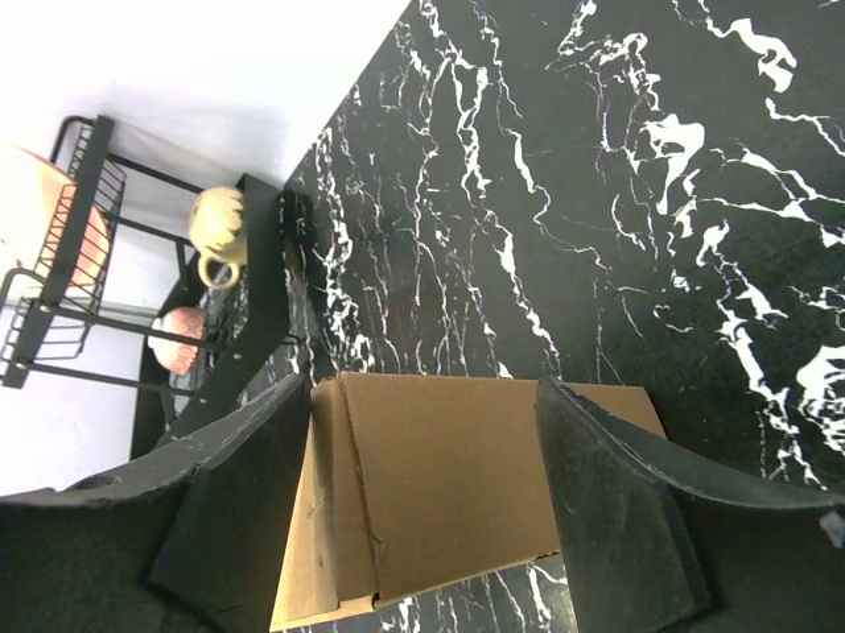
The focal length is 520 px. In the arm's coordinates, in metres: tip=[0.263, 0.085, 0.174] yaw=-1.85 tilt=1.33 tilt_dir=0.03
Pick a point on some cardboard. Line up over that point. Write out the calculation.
Cardboard: at (424, 493)
Where the gripper would land: (688, 425)
Gap right in the image ≈ -0.002 m
Gap up in the image ≈ -0.029 m
Image right, in the arm's axes = (cos(yaw), sin(yaw)) = (cos(-1.85), sin(-1.85)) = (-0.276, -0.961)
Image up, in the arm's axes = (-sin(yaw), cos(yaw)) = (0.961, -0.276)
Move = gap right * image right + gap up * image up = -0.002 * (-0.276, -0.961) + (-0.029) * (0.961, -0.276) = (-0.027, 0.010) m
Goal = tip + move = (0.263, 0.085) + (-0.027, 0.010) = (0.236, 0.095) m
Length of the move = sqrt((-0.027)^2 + 0.010^2) = 0.029 m
Lined up to begin with (within 0.02 m)? 0.029 >= 0.02, so no
